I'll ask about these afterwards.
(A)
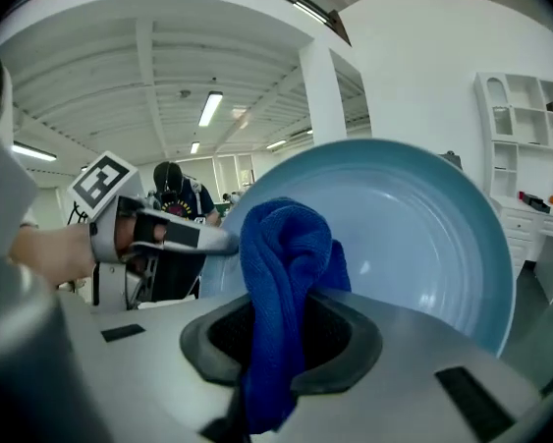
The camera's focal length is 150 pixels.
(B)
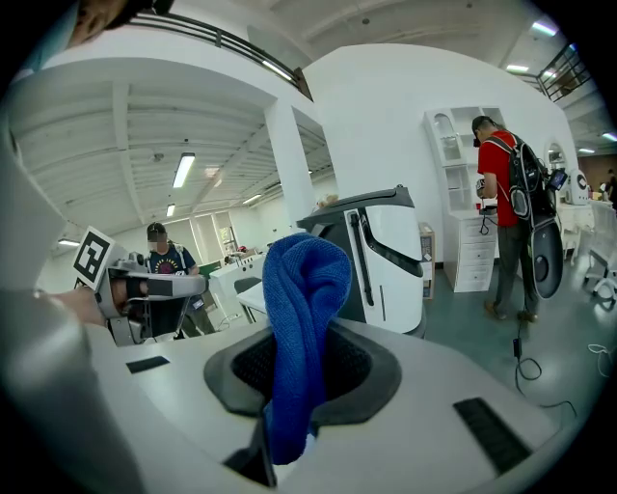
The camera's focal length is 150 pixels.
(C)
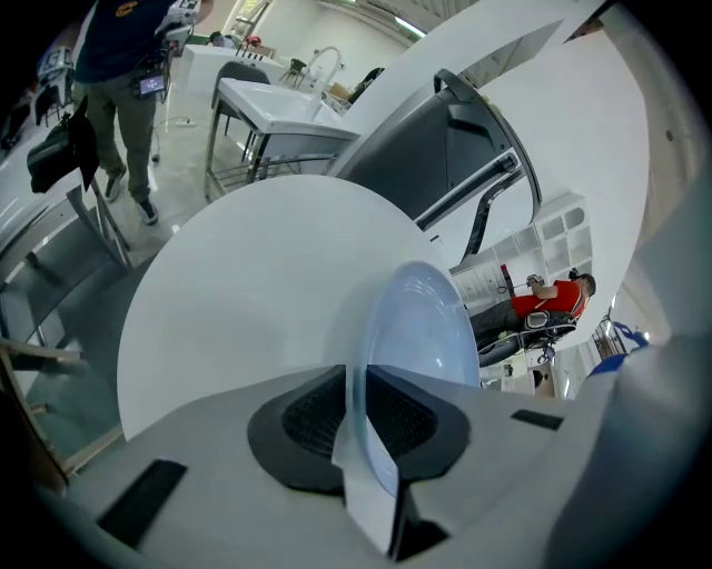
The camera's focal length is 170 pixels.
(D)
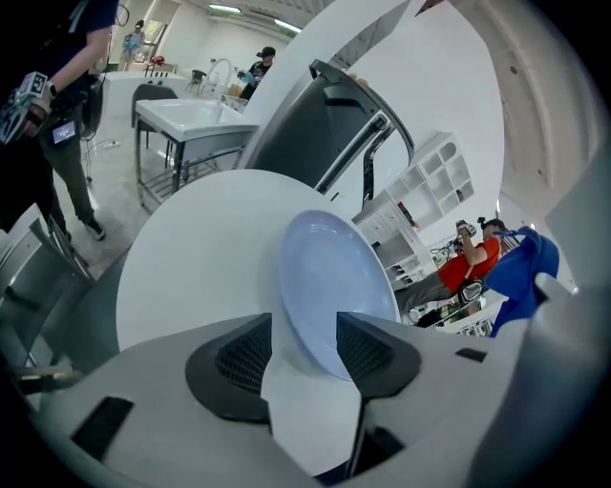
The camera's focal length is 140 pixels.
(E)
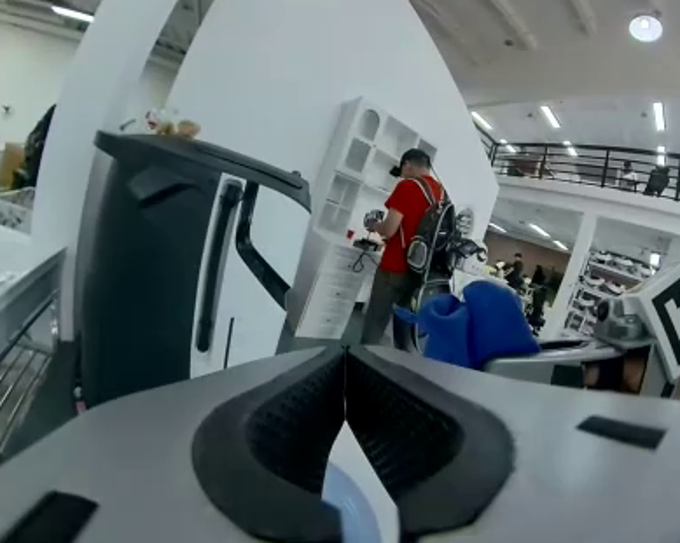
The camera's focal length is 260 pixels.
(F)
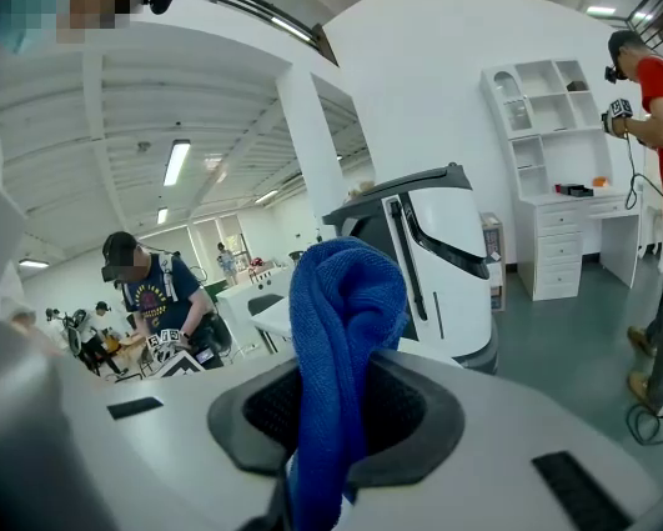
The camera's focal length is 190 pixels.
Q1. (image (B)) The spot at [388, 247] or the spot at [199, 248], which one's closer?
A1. Between the spot at [388, 247] and the spot at [199, 248], the nearer to the camera turns out to be the spot at [388, 247].

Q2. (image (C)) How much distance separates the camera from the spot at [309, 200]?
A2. Along the camera's viewing axis, the spot at [309, 200] is 0.16 m out.

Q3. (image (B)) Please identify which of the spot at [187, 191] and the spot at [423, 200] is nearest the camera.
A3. In the comparison between the spot at [187, 191] and the spot at [423, 200], the closer to the camera is the spot at [423, 200].

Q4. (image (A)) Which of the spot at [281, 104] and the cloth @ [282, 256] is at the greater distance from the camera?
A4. Of the spot at [281, 104] and the cloth @ [282, 256], the one with the larger depth is the spot at [281, 104].

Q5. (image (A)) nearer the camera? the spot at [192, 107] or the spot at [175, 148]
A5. Looking at the spot at [192, 107] and the spot at [175, 148], what sits nearer the lens is the spot at [192, 107].

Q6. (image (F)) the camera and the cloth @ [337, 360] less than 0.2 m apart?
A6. yes

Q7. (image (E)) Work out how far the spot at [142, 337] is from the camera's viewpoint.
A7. The spot at [142, 337] lies at roughly 0.69 m from the camera.

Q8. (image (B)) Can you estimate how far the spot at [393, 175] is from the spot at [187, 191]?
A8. Measured in 3D, the distance from the spot at [187, 191] to the spot at [393, 175] is 4.66 m.

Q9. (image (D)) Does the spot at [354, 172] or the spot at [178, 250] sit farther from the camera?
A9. Comparing how far the spot at [354, 172] and the spot at [178, 250] are from the camera, the farther is the spot at [354, 172].

